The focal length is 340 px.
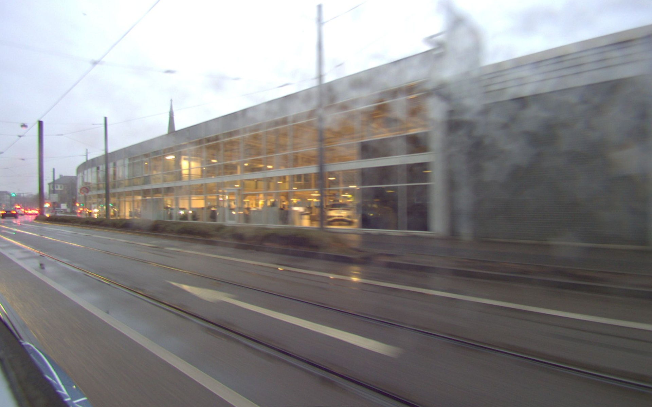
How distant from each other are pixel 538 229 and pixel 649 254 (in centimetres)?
257

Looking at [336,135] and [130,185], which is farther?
[130,185]

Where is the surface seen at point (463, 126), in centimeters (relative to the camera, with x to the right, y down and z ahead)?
(429, -224, 1024)

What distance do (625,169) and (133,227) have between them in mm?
22022

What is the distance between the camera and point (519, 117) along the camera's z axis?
36.1 feet

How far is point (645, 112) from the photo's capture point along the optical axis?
9.03 metres

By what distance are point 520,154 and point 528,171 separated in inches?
23.2

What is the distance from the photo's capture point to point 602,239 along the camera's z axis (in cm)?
963

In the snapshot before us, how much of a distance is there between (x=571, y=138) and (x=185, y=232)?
596 inches

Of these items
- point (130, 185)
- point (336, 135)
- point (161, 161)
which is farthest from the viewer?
point (130, 185)

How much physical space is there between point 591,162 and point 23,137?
2731cm

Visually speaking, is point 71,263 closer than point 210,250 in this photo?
Yes

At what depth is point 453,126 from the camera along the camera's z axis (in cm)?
1236

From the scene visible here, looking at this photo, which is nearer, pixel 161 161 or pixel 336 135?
pixel 336 135

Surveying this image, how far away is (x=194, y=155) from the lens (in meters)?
30.0

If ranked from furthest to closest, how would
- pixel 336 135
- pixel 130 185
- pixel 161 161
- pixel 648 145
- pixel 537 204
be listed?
pixel 130 185
pixel 161 161
pixel 336 135
pixel 537 204
pixel 648 145

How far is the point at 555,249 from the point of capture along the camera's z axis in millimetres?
10247

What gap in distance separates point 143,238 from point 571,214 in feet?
57.6

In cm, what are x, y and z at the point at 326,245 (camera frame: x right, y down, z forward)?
(17, 121, 991)

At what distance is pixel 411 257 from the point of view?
8764 millimetres

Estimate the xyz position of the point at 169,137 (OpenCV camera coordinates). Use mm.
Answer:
(-12070, -5002, 27054)

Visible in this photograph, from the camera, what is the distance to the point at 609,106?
9479mm

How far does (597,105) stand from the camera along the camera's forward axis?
9.68 m
